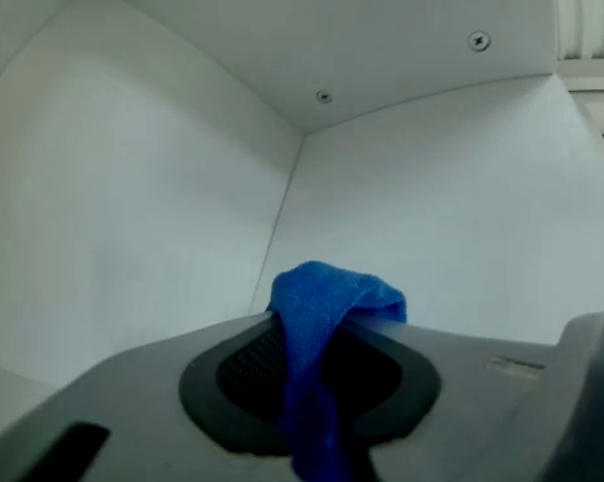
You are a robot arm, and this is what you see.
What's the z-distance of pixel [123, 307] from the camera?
about 109 millimetres
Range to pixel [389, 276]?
about 109 millimetres
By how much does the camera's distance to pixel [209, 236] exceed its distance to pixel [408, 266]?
about 49 millimetres
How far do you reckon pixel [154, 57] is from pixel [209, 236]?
about 155 millimetres
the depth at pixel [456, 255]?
about 87 millimetres
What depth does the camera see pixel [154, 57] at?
about 90 millimetres
